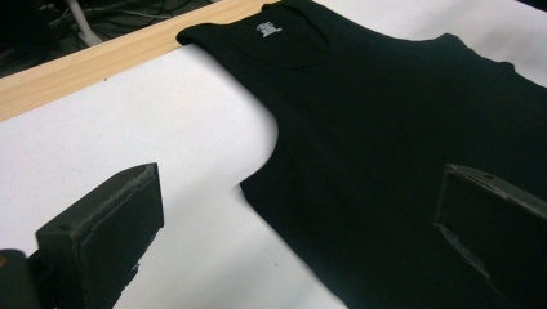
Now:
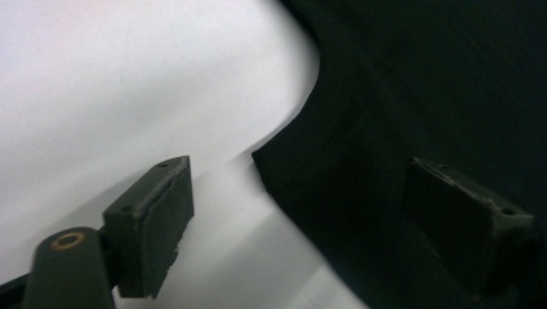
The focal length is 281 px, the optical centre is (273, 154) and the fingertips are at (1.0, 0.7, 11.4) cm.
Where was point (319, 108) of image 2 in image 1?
[278, 158]
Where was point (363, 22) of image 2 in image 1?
[308, 106]
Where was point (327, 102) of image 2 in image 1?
[282, 154]
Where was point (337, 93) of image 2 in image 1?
[288, 149]
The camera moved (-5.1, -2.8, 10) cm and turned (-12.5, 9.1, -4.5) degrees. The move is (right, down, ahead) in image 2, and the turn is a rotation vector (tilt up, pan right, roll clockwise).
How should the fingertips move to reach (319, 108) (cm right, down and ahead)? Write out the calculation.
In image 1: (278, 158)
Lens distortion: small
With the camera's turn undone = (278, 158) rotated by (12.5, -9.1, 4.5) degrees = (235, 94)
Disparity in x = 235 − 319 = -84 px
Pixels from centre = 235 − 273 = -38 px
Depth = (focal length × move right − pixels from centre × move ahead) / disparity = (281 × (-5.1) − (-38) × 10) / (-84) = (-1433.1 − (-380)) / (-84) = -1053.1 / (-84) = 12.5 cm
Right of the camera = (x − centre x) × depth / focal length = (319 − 273) × 12.5 / 281 = 2.0 cm
Down from the camera = (y − centre y) × depth / focal length = (108 − 154) × 12.5 / 281 = -2.0 cm
Offset = (right, down, depth) − fingertips = (2.0, -2.0, 12.5) − (1.0, 0.7, 11.4) = (1.0, -2.7, 1.1) cm
Between the fingers? no
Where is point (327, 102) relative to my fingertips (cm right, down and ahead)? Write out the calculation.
In image 1: (282, 154)
Lens distortion: small
With the camera's turn undone = (282, 154) rotated by (12.5, -9.1, 4.5) degrees = (239, 90)
Disparity in x = 239 − 327 = -88 px
Pixels from centre = 239 − 273 = -34 px
Depth = (focal length × move right − pixels from centre × move ahead) / disparity = (281 × (-5.1) − (-34) × 10) / (-88) = (-1433.1 − (-340)) / (-88) = -1093.1 / (-88) = 12.4 cm
Right of the camera = (x − centre x) × depth / focal length = (327 − 273) × 12.4 / 281 = 2.4 cm
Down from the camera = (y − centre y) × depth / focal length = (102 − 154) × 12.4 / 281 = -2.3 cm
Offset = (right, down, depth) − fingertips = (2.4, -2.3, 12.4) − (1.0, 0.7, 11.4) = (1.4, -3.0, 1.0) cm
Between the fingers? no
